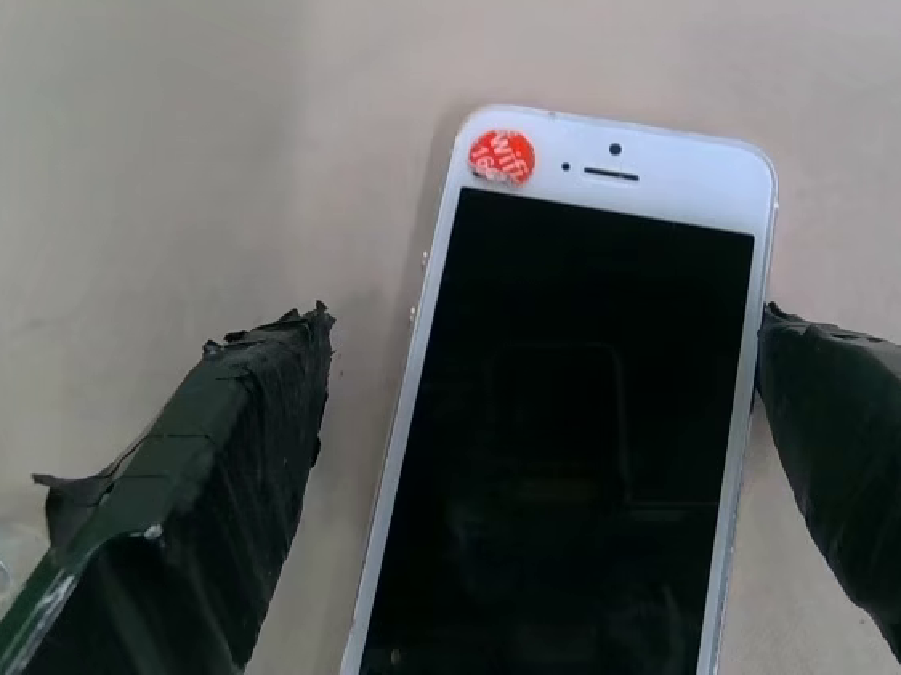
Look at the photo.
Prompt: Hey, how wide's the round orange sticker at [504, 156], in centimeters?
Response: 1.1

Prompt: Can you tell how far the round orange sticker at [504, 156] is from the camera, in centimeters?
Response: 11.0

